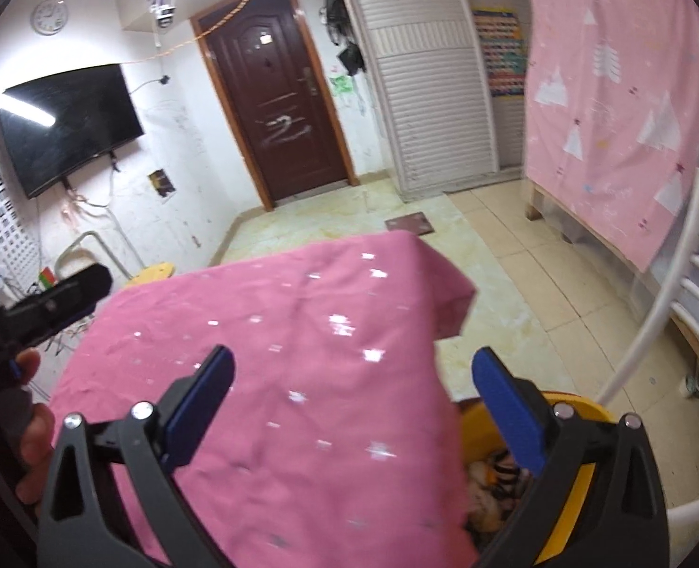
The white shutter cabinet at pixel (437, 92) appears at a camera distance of 4.8 feet.
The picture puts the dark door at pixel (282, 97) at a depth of 6.6 feet.
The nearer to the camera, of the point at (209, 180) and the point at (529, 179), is the point at (529, 179).
